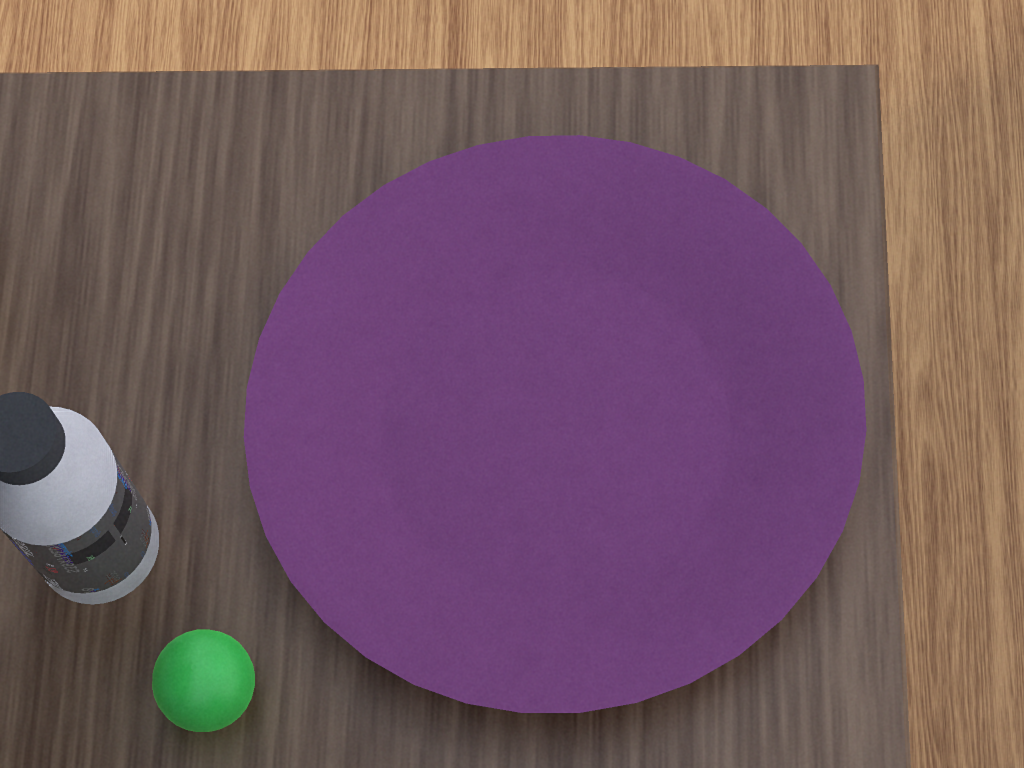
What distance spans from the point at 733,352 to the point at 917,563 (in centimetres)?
94.8

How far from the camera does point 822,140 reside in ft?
3.010

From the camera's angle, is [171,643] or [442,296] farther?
[442,296]

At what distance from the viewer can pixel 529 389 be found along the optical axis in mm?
877

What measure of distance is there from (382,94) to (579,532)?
0.717ft

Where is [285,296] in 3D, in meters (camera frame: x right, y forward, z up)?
(-0.091, 0.877, 0.035)

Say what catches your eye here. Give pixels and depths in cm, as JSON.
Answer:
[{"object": "bottle", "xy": [71, 503], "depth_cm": 77.4}]

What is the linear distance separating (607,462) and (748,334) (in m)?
0.078

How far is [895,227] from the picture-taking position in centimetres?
189.5

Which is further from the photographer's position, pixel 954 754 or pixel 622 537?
pixel 954 754

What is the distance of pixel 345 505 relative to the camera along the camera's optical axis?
2.809 feet

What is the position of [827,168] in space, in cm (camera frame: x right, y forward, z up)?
(13.2, 91.2, 9.0)

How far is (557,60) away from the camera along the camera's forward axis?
6.496 feet

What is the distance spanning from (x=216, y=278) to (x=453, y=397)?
116 mm

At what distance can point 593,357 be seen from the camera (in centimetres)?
88.1

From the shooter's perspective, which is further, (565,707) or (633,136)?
(633,136)

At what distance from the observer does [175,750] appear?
83.3 centimetres

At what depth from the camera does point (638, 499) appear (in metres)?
0.857
